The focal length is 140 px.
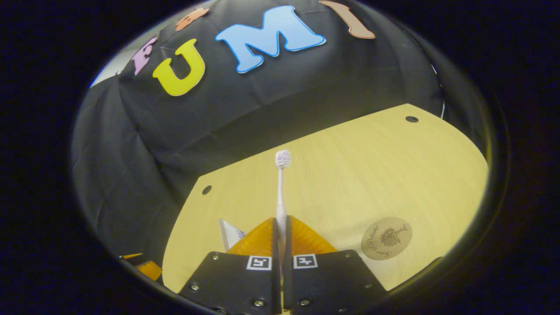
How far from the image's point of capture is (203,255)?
0.29m

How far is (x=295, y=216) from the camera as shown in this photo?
0.895 feet

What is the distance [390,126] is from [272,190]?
47.3 centimetres

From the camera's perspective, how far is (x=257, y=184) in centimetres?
45.0

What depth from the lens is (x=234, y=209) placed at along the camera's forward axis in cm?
40.2

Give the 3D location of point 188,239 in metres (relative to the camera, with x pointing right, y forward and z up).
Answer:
(-0.297, 0.366, -0.264)

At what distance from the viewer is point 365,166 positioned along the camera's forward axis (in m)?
0.30

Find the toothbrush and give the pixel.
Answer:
(280, 192)

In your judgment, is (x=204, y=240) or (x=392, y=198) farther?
(x=204, y=240)

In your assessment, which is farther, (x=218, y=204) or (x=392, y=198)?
(x=218, y=204)

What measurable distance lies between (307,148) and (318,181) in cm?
19.2

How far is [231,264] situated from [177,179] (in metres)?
1.01

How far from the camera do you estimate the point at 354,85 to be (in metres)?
0.40

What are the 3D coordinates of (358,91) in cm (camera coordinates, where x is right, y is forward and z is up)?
(32.1, 41.7, 35.5)

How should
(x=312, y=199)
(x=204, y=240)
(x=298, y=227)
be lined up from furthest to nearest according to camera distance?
1. (x=204, y=240)
2. (x=312, y=199)
3. (x=298, y=227)

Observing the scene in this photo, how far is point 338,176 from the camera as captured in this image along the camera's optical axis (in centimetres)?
31.5

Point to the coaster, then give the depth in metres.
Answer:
(386, 239), 0.148 metres

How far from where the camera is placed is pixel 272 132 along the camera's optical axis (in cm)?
60.2

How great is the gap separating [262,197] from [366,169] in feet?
0.93
